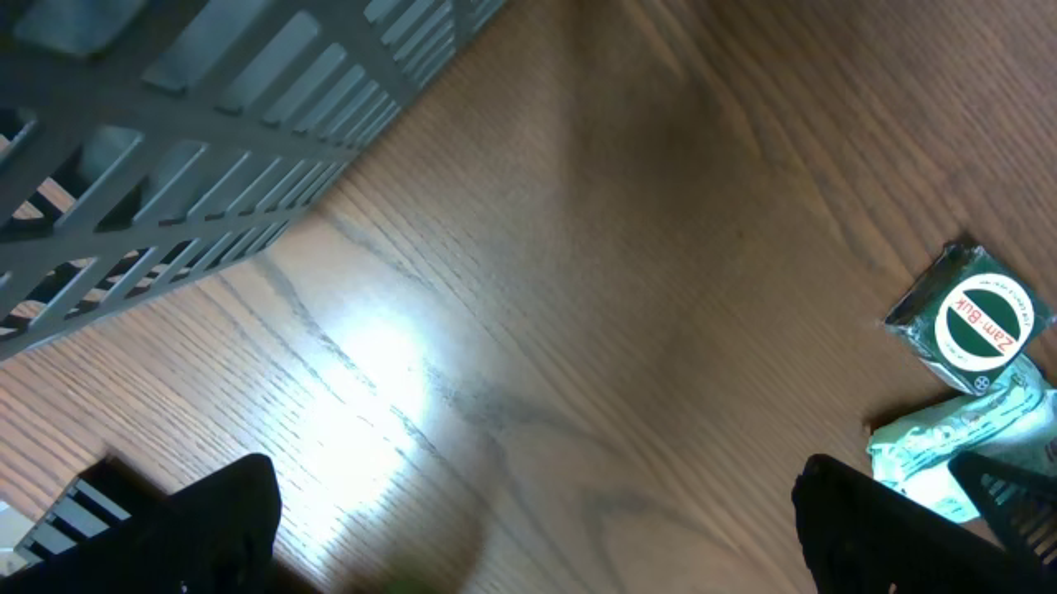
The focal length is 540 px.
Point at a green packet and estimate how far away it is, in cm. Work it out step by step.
Position in the image: (966, 315)
Edges: (925, 364), (1009, 271)
Apparent span = √((1009 - 925)² + (364 - 271)²) = 125 px
Physical span ≈ 6.6 cm
Distance = focal length × physical span / apparent span = 540 × 6.6 / 125 = 28.5 cm
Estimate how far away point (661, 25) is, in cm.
29.0
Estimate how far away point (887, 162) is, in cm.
30.7
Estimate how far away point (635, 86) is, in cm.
29.4
